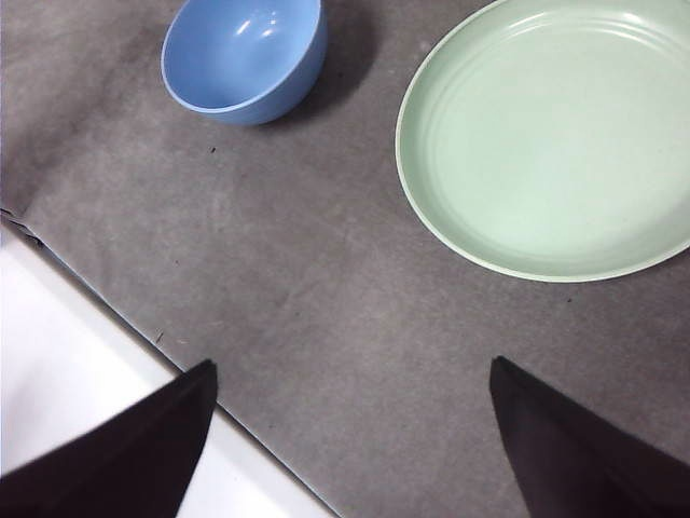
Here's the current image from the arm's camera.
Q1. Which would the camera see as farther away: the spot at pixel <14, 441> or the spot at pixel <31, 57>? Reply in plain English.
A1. The spot at pixel <31, 57> is further away.

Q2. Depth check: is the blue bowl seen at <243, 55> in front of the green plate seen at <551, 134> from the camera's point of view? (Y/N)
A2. N.

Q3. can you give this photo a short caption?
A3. a bowl and a plate on a grey surface

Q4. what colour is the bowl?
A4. blue

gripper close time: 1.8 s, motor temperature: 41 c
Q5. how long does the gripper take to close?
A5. 1.8 s

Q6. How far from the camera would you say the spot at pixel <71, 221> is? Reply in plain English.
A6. Roughly 44.0 centimetres from the viewpoint.

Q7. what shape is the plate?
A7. round

